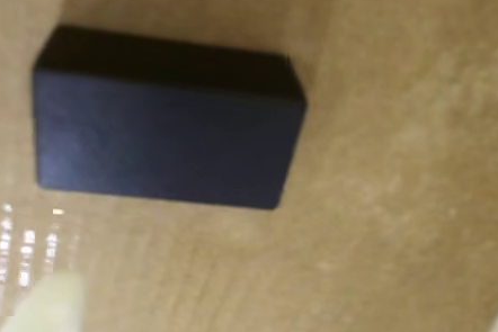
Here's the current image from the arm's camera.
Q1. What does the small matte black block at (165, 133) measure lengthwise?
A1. ~3.4 centimetres

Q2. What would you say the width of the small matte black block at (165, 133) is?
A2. ~2.2 centimetres

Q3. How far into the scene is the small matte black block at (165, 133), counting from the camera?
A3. ~12.4 centimetres

